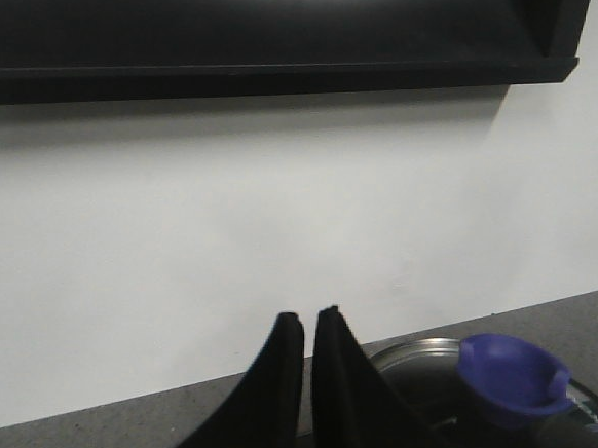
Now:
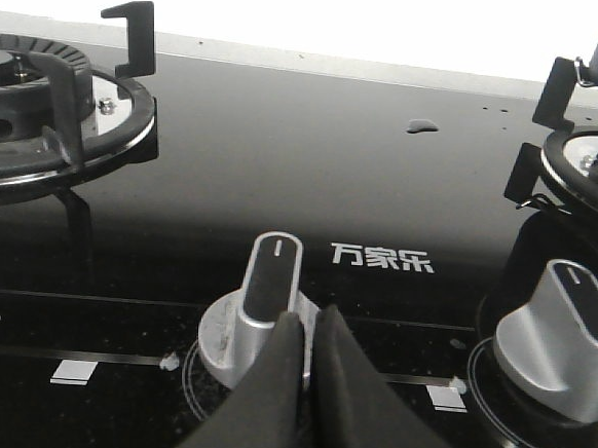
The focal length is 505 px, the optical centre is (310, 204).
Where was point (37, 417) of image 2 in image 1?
out of view
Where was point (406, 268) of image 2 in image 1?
out of view
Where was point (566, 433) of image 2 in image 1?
out of view
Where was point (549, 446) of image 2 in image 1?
out of view
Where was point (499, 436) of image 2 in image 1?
out of view
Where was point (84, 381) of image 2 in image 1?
out of view
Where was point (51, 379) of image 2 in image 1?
out of view
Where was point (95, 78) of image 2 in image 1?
out of view
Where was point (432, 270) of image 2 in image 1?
out of view
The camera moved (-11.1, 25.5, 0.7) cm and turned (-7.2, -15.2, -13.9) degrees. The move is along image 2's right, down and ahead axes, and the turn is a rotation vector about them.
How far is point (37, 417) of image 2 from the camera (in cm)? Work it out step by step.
Match in image 1: out of view, so can't triangulate
Estimated depth ≈ 14.7 cm
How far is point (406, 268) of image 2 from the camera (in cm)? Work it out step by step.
Match in image 1: out of view, so can't triangulate
Estimated depth ≈ 22.9 cm
